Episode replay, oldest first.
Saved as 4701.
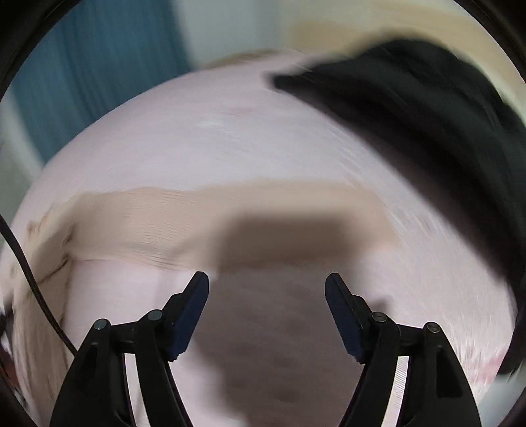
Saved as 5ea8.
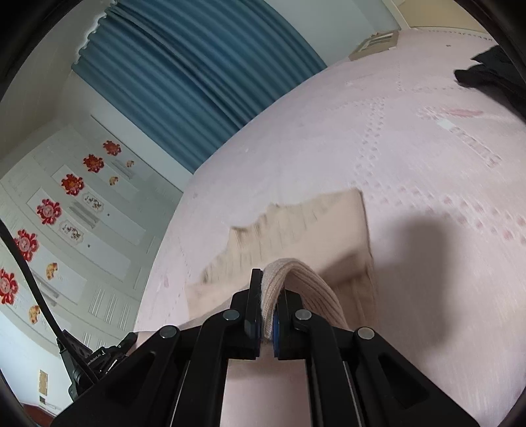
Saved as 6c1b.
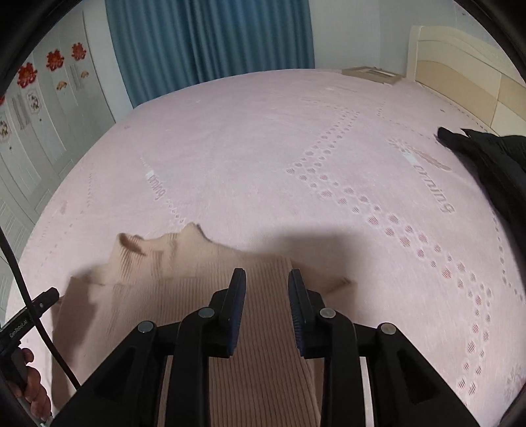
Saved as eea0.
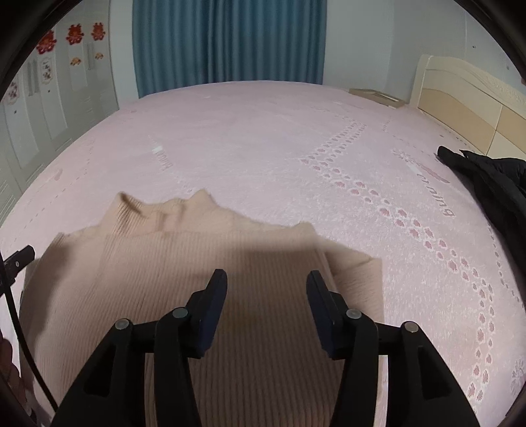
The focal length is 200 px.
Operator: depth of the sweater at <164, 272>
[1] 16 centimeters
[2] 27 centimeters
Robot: [1]
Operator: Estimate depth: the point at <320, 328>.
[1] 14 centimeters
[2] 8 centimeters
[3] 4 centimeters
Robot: [2]
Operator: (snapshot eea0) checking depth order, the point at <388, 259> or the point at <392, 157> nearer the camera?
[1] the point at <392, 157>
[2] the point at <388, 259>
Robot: [2]
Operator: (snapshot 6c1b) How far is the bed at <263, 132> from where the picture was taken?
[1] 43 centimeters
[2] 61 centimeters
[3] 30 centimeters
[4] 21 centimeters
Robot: [1]
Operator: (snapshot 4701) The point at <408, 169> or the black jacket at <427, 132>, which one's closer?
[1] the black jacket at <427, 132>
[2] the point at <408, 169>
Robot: [1]
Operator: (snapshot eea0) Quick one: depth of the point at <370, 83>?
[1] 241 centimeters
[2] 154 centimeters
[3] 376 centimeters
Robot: [2]
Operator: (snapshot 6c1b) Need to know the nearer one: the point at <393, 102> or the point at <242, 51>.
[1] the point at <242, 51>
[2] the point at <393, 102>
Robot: [2]
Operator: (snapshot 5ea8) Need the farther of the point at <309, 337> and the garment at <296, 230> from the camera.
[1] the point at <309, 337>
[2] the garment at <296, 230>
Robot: [2]
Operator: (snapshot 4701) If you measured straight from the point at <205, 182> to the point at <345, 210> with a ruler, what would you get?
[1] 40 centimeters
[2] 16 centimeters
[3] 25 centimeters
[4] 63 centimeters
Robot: [2]
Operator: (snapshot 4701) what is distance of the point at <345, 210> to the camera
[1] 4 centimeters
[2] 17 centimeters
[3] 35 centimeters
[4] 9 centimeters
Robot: [2]
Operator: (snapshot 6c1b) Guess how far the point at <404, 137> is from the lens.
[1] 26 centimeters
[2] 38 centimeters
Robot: [2]
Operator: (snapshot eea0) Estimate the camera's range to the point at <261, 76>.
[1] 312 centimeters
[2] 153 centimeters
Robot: [2]
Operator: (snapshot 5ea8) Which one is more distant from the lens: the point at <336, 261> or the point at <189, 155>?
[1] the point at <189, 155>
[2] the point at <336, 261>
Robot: [1]
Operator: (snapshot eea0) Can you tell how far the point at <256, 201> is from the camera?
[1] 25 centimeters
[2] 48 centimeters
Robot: [1]
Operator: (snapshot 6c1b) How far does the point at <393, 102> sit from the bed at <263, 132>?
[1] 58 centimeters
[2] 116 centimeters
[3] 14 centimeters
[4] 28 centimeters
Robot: [1]
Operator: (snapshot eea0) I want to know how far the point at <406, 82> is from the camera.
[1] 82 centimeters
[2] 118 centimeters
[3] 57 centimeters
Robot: [2]
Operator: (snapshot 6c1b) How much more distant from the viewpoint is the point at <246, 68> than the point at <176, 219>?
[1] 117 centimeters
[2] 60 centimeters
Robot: [1]
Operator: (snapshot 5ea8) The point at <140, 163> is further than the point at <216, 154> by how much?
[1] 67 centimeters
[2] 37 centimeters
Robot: [1]
